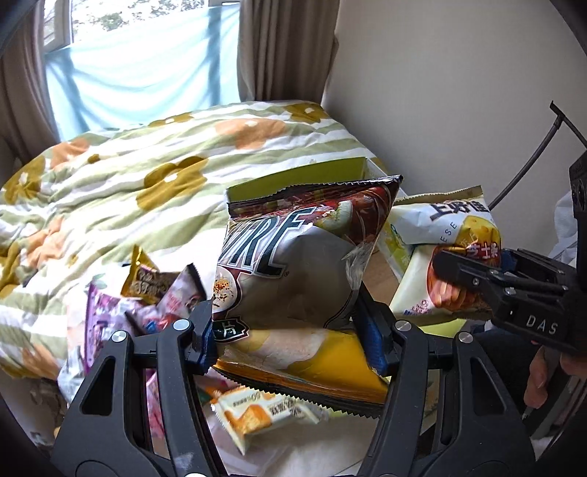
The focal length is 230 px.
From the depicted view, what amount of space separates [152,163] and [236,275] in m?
0.918

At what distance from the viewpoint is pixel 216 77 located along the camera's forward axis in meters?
1.079

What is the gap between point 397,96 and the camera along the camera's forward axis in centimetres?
73.1

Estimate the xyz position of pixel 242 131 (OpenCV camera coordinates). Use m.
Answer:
(-0.220, -0.411, 0.911)

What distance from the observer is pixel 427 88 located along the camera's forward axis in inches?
22.86

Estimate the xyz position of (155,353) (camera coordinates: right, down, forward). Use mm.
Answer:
(-52, 48, 64)

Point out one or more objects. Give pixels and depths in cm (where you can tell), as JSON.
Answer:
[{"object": "cheese-stick bag", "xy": [440, 235]}, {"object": "brown chip bag", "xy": [294, 264], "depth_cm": 8.6}]

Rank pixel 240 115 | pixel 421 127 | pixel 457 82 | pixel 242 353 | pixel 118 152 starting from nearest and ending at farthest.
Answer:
pixel 242 353, pixel 457 82, pixel 421 127, pixel 118 152, pixel 240 115

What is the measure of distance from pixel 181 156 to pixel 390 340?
3.065ft

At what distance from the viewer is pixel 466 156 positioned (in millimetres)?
541

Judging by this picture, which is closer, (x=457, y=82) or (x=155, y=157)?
(x=457, y=82)

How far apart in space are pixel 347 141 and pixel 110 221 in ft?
3.456

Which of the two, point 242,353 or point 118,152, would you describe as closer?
point 242,353

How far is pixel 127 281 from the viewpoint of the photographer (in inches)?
11.13

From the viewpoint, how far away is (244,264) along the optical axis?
87mm

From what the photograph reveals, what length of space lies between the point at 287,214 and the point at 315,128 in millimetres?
1058

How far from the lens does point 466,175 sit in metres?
0.567

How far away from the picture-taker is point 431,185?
72.5 cm
